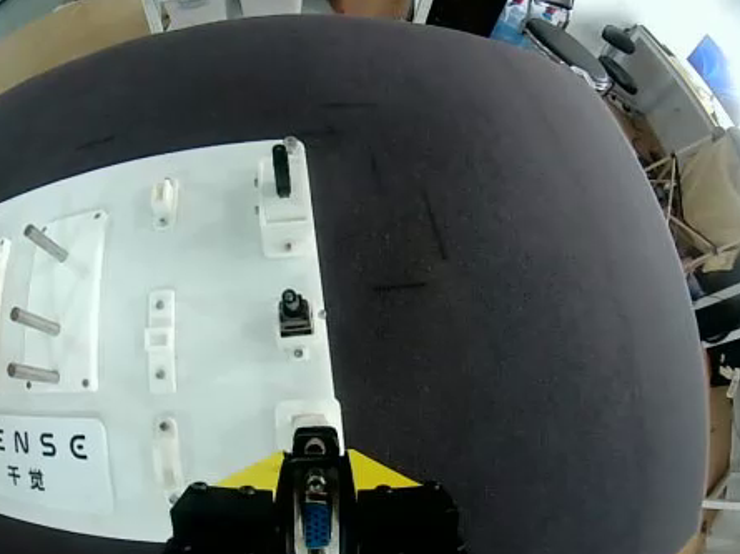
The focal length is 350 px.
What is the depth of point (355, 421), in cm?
19.5
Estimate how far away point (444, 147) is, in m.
0.24
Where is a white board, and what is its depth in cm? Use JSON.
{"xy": [220, 273], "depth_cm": 19.6}
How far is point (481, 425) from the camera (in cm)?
20.2
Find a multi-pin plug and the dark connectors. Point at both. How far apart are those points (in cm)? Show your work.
Multi-pin plug: at (315, 529), depth ≈ 9.7 cm
Dark connectors: at (293, 315), depth ≈ 17.4 cm
Difference in the image plane ≈ 7.1 cm
Depth difference = 17.4 - 9.7 = 7.7 cm
Straight-line distance = √(difference in the image plane² + depth difference²) = √(7.1² + 7.7²) = 10.5 cm
